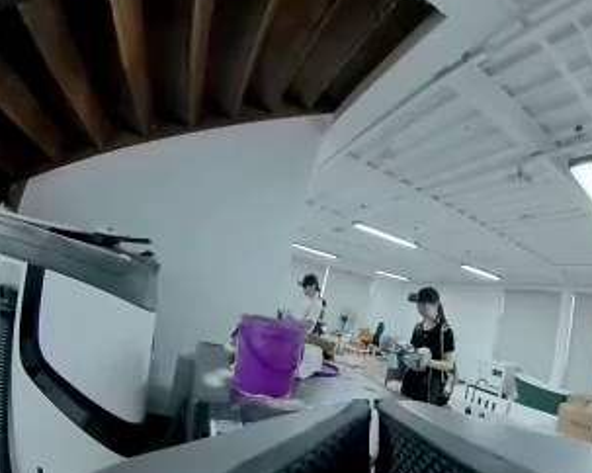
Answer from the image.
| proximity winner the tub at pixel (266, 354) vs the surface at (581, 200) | the tub at pixel (266, 354) |
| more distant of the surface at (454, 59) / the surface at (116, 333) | the surface at (454, 59) |
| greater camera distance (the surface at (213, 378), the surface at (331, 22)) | the surface at (331, 22) |
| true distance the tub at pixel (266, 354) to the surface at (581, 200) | 9.7ft |
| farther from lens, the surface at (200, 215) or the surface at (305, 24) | the surface at (200, 215) |
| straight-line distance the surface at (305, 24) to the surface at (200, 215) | 4.1ft |
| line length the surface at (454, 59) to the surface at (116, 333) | 5.8ft |
